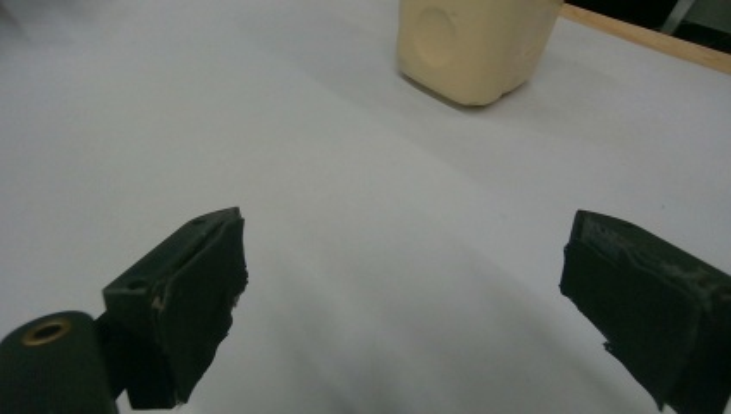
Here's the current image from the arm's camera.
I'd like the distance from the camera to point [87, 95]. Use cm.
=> 25.0 cm.
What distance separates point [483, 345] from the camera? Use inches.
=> 5.7 in.
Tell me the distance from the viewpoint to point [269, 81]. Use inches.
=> 10.5 in.
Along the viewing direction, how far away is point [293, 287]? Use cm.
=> 16.1 cm.
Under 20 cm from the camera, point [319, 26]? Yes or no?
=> No.
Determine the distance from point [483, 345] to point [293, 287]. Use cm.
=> 8.1 cm.
